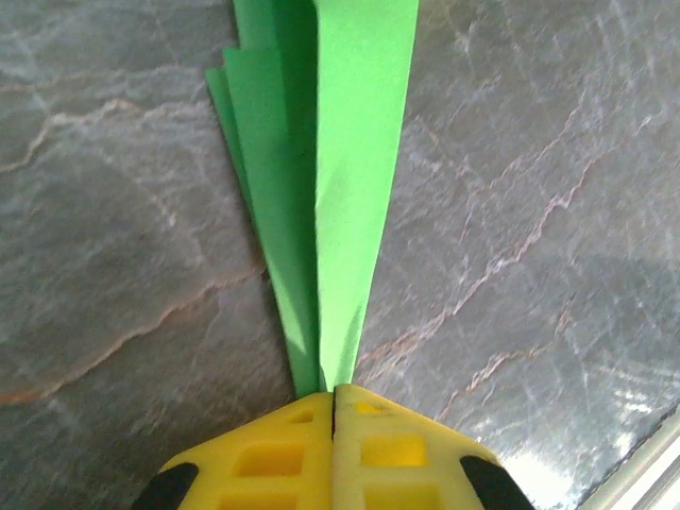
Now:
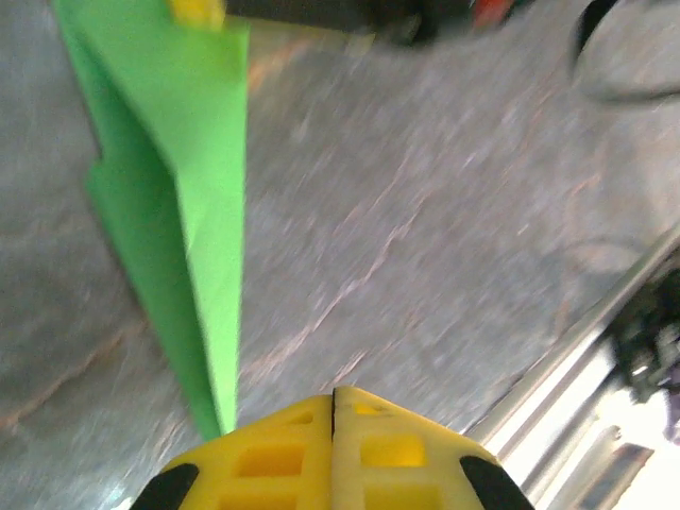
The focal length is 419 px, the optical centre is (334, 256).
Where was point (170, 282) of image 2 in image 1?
[284, 217]
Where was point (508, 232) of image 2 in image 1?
[677, 223]
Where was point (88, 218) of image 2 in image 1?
[186, 104]
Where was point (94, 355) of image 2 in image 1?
[172, 308]
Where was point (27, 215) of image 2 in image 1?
[101, 82]
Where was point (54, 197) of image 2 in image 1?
[142, 63]
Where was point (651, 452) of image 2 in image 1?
out of view
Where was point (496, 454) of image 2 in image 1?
[634, 507]
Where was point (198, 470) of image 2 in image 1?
on the gripper
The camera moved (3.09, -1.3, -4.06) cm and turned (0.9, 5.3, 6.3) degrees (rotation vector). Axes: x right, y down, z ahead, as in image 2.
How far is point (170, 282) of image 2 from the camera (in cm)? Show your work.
Match in image 1: (284, 217)
Lens distortion: small
Without the rotation = (284, 217) rotated by (-0.9, -5.3, -6.3) degrees = (241, 231)
Shift in x = 241 - 170 = 71 px
Pixels from centre = 241 - 334 = -93 px
Depth = (focal length * move right - pixels from centre * move ahead) / shift = (419 * 3.09 - (-93) * (-4.06)) / 71 = (1294.71 - 377.58) / 71 = 917.13 / 71 = 12.9 cm
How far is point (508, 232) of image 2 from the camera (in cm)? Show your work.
Match in image 1: (677, 223)
Lens distortion: small
Without the rotation = (677, 223) rotated by (-0.9, -5.3, -6.3) degrees = (611, 199)
Shift in x = 611 - 508 = 103 px
Pixels from centre = 611 - 334 = 277 px
Depth = (focal length * move right - pixels from centre * move ahead) / shift = (419 * 3.09 - 277 * (-4.06)) / 103 = (1294.71 - (-1124.62)) / 103 = 2419.33 / 103 = 23.5 cm
